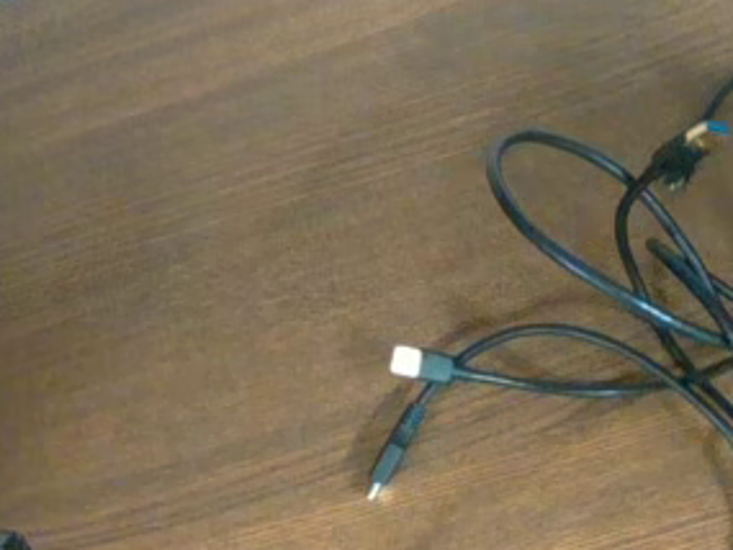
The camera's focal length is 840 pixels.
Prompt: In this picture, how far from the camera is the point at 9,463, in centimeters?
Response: Somewhere near 49.8 cm.

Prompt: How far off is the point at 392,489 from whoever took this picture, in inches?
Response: Around 16.6 in.

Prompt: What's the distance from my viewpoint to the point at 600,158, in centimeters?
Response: I'd say 45.1 cm.

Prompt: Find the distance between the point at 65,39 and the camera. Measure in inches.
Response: Somewhere near 24.3 in.

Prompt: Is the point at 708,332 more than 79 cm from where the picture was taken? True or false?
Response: false

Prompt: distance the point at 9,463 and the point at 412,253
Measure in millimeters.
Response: Just about 261 mm.

